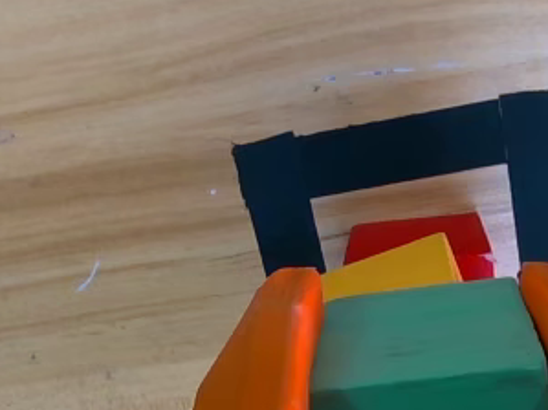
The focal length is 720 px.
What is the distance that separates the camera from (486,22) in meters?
0.206

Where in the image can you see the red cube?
(457, 231)

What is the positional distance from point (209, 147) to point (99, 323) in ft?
0.244

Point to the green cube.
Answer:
(429,370)

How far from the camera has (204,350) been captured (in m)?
0.250

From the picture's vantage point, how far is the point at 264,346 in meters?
0.115

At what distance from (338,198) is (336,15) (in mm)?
55

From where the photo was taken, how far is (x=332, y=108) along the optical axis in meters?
0.221

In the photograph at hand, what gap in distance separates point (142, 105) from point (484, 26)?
0.348ft

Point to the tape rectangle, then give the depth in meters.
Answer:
(405, 147), 0.220 meters

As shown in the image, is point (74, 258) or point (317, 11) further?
point (74, 258)

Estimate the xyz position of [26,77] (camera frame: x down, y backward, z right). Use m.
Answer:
(-0.039, -0.236, -0.075)

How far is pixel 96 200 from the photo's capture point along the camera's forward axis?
0.797ft

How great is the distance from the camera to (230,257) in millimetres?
240

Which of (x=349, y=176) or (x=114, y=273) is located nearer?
(x=349, y=176)

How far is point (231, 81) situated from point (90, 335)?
10.2 centimetres

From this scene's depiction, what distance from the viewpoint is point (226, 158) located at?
0.758 ft

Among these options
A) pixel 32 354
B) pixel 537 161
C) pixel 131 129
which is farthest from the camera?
pixel 32 354

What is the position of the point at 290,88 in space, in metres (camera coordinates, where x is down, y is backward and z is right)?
(-0.035, -0.222, 0.006)

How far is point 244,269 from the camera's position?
240 millimetres

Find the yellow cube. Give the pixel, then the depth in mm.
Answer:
(391, 268), 179 mm
